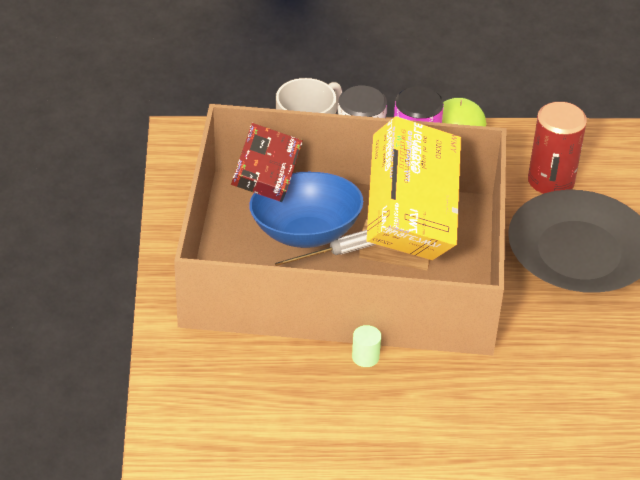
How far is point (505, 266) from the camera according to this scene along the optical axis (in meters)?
2.103

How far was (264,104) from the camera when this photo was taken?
355.4 centimetres

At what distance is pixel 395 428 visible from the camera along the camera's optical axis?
1904 millimetres

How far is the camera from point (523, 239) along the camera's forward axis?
6.961 feet

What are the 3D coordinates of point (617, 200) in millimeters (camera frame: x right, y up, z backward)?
(407, 54, -2167)

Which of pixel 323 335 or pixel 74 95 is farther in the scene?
pixel 74 95

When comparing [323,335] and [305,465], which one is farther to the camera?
[323,335]

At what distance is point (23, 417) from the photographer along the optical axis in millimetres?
2902

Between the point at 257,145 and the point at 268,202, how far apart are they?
0.077 meters

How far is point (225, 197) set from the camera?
217.9 centimetres

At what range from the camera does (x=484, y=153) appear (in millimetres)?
2146

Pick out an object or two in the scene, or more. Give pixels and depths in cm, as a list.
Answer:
- cylinder (366,346): 194.4 cm
- bowl (309,210): 210.0 cm

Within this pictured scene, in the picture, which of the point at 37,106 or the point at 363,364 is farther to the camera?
the point at 37,106

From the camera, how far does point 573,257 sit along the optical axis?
2113mm

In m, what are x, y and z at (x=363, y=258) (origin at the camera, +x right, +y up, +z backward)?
(0.058, -0.025, -2.100)

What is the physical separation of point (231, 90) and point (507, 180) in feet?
4.794

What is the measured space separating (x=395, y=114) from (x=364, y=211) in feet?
0.455

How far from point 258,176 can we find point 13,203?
4.520 feet
